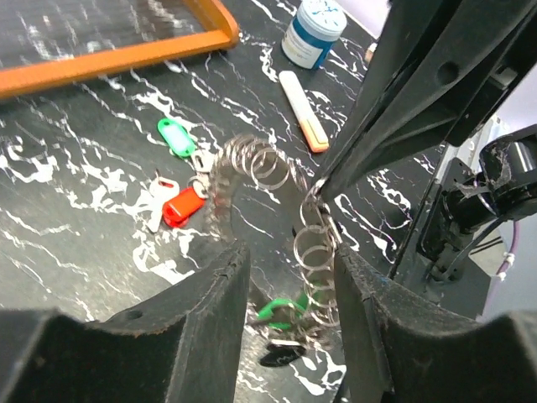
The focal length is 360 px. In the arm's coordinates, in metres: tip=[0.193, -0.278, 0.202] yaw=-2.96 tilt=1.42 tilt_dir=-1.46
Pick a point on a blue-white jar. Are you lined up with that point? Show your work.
Blue-white jar: pixel (319, 24)
Spot straight below the gripper: (191, 330)
Gap right in the image ~ 0.088 m
Gap up in the image ~ 0.358 m
Image right, in the arm's axes = (cos(yaw), sin(yaw)) = (cos(-2.96), sin(-2.96)) = (-0.984, -0.181)
Image up, in the arm's axes = (-sin(yaw), cos(yaw)) = (0.181, -0.984)
Move = gap right * image right + gap up * image up = 0.088 * (-0.984, -0.181) + 0.358 * (0.181, -0.984) = (-0.022, -0.368) m
New position = tip + move = (0.193, -0.278) + (-0.022, -0.368) = (0.171, -0.646) m
Length of the move = sqrt((-0.022)**2 + (-0.368)**2) = 0.369 m
Lined up (within 0.02 m)? 0.369 >= 0.02, so no
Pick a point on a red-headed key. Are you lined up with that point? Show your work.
Red-headed key: pixel (185, 203)
Spot straight below the gripper: (191, 330)
Gap right in the image ~ -0.023 m
Gap up in the image ~ 0.108 m
Image right, in the arm's axes = (cos(yaw), sin(yaw)) = (cos(-2.96), sin(-2.96)) = (-0.984, -0.181)
Image up, in the arm's axes = (-sin(yaw), cos(yaw)) = (0.181, -0.984)
Move = gap right * image right + gap up * image up = -0.023 * (-0.984, -0.181) + 0.108 * (0.181, -0.984) = (0.042, -0.102) m
New position = tip + move = (0.193, -0.278) + (0.042, -0.102) = (0.235, -0.380) m
Length of the move = sqrt(0.042**2 + (-0.102)**2) = 0.110 m
Lined up (within 0.02 m)? 0.110 >= 0.02, so no
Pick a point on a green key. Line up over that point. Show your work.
Green key: pixel (175, 134)
Spot straight below the gripper: (191, 330)
Gap right in the image ~ -0.044 m
Gap up in the image ~ 0.183 m
Image right, in the arm's axes = (cos(yaw), sin(yaw)) = (cos(-2.96), sin(-2.96)) = (-0.984, -0.181)
Image up, in the arm's axes = (-sin(yaw), cos(yaw)) = (0.181, -0.984)
Move = gap right * image right + gap up * image up = -0.044 * (-0.984, -0.181) + 0.183 * (0.181, -0.984) = (0.076, -0.172) m
New position = tip + move = (0.193, -0.278) + (0.076, -0.172) = (0.269, -0.450) m
Length of the move = sqrt(0.076**2 + (-0.172)**2) = 0.188 m
Already lined up (within 0.02 m)? 0.188 >= 0.02, so no
